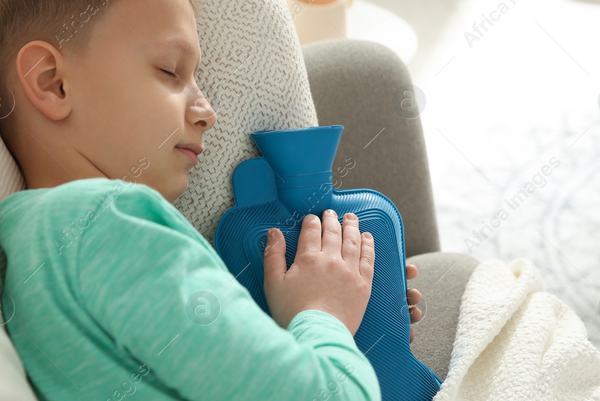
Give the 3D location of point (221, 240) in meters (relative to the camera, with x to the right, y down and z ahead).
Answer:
(-0.10, 0.05, 0.82)

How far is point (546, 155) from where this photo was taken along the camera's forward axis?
190 cm

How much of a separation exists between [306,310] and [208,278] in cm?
15

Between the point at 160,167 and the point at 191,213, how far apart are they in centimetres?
12

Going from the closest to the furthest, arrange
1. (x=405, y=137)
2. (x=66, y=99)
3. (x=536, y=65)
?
(x=66, y=99)
(x=405, y=137)
(x=536, y=65)

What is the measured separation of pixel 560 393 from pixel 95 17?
677mm

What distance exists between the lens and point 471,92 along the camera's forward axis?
7.30ft

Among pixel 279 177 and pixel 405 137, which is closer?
pixel 279 177

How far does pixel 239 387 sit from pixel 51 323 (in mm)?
175

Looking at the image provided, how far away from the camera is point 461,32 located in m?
2.52

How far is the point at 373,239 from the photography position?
0.84 meters

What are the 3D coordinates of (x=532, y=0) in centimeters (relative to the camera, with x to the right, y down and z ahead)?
(92, -79, 269)

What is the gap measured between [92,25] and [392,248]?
0.44m

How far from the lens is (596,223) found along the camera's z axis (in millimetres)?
1702

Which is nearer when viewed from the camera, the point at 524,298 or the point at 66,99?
the point at 66,99

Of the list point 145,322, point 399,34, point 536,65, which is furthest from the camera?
point 536,65

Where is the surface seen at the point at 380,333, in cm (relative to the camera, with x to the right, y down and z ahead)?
(9, 15, 79)

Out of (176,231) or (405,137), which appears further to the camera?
(405,137)

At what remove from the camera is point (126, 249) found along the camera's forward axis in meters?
0.57

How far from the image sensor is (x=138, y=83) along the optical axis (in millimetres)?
718

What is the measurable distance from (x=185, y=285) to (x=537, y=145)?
5.24 feet

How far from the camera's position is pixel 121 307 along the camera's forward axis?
0.56 meters

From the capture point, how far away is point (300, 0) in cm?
142
